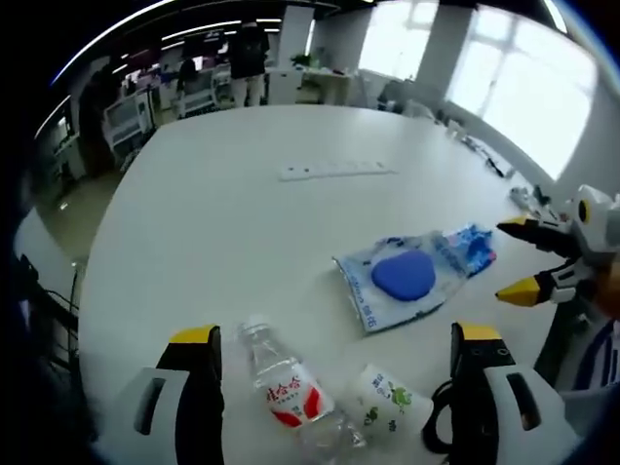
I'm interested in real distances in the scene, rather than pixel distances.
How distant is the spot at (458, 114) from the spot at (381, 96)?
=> 42.1 inches
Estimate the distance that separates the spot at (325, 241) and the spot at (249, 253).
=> 4.5 inches
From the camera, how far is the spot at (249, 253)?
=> 11.2 inches
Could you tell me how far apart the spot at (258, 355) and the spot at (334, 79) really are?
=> 148.1 inches
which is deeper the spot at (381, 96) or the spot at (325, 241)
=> The spot at (381, 96)
